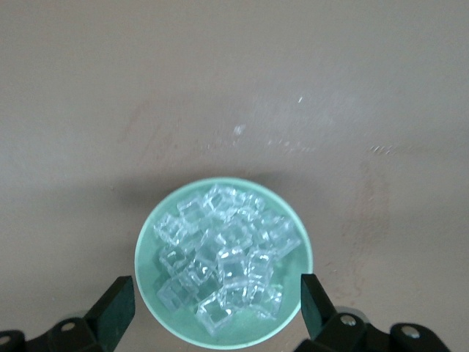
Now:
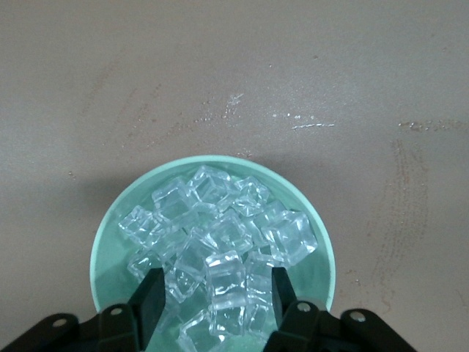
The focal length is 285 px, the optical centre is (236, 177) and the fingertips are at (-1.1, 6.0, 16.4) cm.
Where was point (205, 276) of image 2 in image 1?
[217, 265]
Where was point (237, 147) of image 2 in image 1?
[240, 167]
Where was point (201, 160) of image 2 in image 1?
[214, 181]
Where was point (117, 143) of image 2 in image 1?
[147, 164]
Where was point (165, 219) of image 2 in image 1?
[187, 223]
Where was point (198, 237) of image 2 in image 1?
[212, 236]
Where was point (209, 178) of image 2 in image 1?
[220, 193]
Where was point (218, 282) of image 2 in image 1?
[228, 268]
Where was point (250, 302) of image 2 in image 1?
[250, 285]
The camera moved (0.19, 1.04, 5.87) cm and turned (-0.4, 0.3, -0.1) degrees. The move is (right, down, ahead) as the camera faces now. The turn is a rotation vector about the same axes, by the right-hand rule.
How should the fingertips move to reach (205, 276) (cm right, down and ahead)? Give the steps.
In image 1: (217, 265)
Lens distortion: small
Without the rotation = (217, 265) rotated by (0.4, -0.3, 0.1) degrees = (215, 263)
Parallax in y = 263 - 276 = -13 px
Pixels from centre = 263 - 177 = 86 px
Depth = (focal length * move down - pixels from centre * move ahead) / parallax = (285 * 1.04 - 86 * 5.87) / (-13) = (296.4 - 504.82) / (-13) = -208.42 / (-13) = 16.0 cm
Right of the camera = (x - centre x) * depth / focal length = (205 - 236) * 16.0 / 285 = -1.7 cm
Down from the camera = (y - centre y) * depth / focal length = (276 - 177) * 16.0 / 285 = 5.6 cm
From the fingertips = (right, down, depth) - fingertips = (-1.7, 5.6, 16.0) - (-1.1, 6.0, 16.4) = (-0.6, -0.4, -0.4) cm
Would closing now pinch that exact spot? yes
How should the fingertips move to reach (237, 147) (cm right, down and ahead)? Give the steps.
In image 1: (240, 167)
Lens distortion: small
Without the rotation = (240, 167) rotated by (0.4, -0.3, 0.1) degrees = (239, 165)
Parallax in y = 165 - 147 = 18 px
Pixels from centre = 165 - 177 = -12 px
Depth = (focal length * move down - pixels from centre * move ahead) / parallax = (285 * 1.04 - (-12) * 5.87) / 18 = (296.4 - (-70.44)) / 18 = 366.84 / 18 = 20.4 cm
Right of the camera = (x - centre x) * depth / focal length = (237 - 236) * 20.4 / 285 = 0.1 cm
Down from the camera = (y - centre y) * depth / focal length = (147 - 177) * 20.4 / 285 = -2.1 cm
From the fingertips = (right, down, depth) - fingertips = (0.1, -2.1, 20.4) - (-1.1, 6.0, 16.4) = (1.2, -8.1, 4.0) cm
Would closing now pinch that exact spot? no
